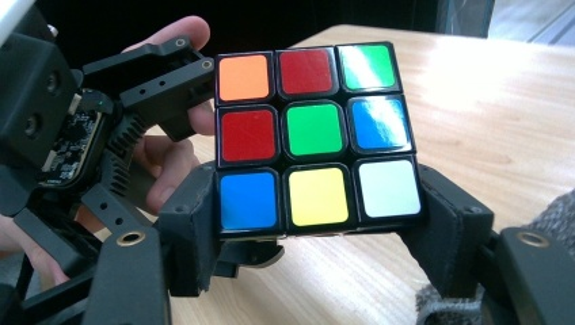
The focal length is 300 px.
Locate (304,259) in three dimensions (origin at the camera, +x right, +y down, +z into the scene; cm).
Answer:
(1.3, 7.1, 21.5)

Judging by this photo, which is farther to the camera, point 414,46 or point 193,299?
point 414,46

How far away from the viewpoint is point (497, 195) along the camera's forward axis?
0.222 m

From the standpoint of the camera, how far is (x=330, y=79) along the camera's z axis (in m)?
0.089

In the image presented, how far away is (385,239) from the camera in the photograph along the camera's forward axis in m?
0.214

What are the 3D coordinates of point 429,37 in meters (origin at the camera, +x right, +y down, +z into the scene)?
(0.231, -0.203, 0.474)

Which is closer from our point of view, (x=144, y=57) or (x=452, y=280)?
(x=452, y=280)

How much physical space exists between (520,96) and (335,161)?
0.332m

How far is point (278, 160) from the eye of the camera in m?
0.083

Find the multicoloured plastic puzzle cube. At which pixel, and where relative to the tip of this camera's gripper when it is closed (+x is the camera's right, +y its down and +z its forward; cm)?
(315, 136), offset (-0.1, -1.4, -2.8)

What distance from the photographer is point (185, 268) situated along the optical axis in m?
0.068

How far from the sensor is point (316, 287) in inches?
7.72

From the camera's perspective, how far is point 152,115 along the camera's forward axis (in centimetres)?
14.6

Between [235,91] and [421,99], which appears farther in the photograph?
[421,99]

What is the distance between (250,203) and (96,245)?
0.259 feet

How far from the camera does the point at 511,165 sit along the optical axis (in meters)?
0.241

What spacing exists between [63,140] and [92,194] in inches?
1.19

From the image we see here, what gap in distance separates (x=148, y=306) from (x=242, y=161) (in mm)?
43
